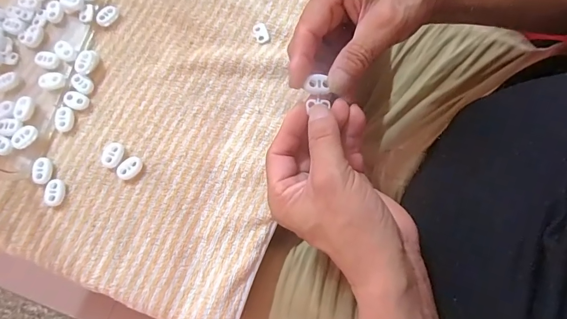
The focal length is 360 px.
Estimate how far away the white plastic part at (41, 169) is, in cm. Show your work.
Edge pixels: (42, 157), (42, 184)
Actual size ≈ 2.4 cm
Size in pixels = 184 - 157 = 27 px
Depth = focal length × actual size / size in pixels = 360 × 2.4 / 27 = 32.0 cm
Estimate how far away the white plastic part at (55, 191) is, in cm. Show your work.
Edge pixels: (54, 179), (54, 206)
Actual size ≈ 2.4 cm
Size in pixels = 206 - 179 = 27 px
Depth = focal length × actual size / size in pixels = 360 × 2.4 / 27 = 32.0 cm
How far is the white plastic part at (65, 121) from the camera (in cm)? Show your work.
Edge pixels: (64, 106), (64, 132)
Actual size ≈ 2.3 cm
Size in pixels = 132 - 106 = 26 px
Depth = focal length × actual size / size in pixels = 360 × 2.3 / 26 = 31.8 cm
